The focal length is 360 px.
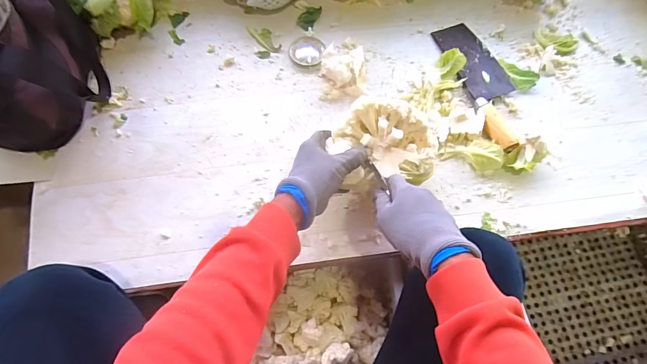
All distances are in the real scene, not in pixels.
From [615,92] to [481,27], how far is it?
26.9cm

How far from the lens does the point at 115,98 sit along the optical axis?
0.622 meters

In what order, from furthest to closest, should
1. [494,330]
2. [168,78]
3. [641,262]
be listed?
1. [641,262]
2. [168,78]
3. [494,330]

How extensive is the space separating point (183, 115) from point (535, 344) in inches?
22.46

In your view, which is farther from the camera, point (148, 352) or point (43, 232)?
point (43, 232)

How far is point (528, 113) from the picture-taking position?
0.646 metres

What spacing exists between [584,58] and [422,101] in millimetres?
346

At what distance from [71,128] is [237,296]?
1.499 ft

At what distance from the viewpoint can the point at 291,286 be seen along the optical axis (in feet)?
2.046

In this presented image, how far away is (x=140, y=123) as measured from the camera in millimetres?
610

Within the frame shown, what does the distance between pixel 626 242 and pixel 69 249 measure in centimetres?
118.1

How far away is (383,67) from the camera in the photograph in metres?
0.662

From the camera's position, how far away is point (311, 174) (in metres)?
0.419

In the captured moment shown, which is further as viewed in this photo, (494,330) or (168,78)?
(168,78)

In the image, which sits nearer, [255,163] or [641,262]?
[255,163]

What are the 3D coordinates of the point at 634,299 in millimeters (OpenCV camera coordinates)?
(735, 277, 862)

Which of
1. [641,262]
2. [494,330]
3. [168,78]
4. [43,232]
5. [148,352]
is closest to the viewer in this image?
[148,352]

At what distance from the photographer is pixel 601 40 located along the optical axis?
27.86 inches

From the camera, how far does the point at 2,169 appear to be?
23.32 inches

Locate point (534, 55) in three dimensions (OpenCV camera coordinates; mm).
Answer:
(392, -235, 679)

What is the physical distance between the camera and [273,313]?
0.596 meters

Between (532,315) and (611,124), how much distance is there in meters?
0.452

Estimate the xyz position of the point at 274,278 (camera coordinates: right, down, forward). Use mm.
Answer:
(-49, 97, 365)
